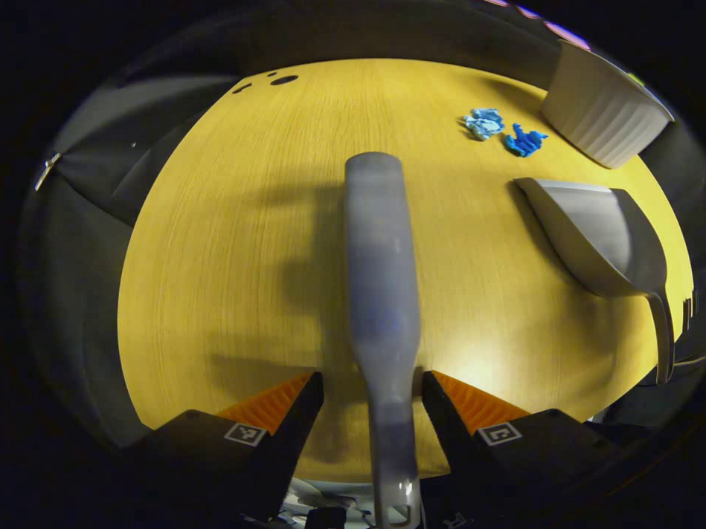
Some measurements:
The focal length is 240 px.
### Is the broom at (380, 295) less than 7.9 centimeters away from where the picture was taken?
no

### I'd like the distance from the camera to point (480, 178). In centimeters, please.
17.6 centimeters

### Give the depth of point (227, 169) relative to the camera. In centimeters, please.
20.1 centimeters

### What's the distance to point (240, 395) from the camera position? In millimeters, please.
132 millimeters

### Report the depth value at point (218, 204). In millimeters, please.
186 millimeters

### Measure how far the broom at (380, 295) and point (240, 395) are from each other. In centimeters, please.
13.3 centimeters

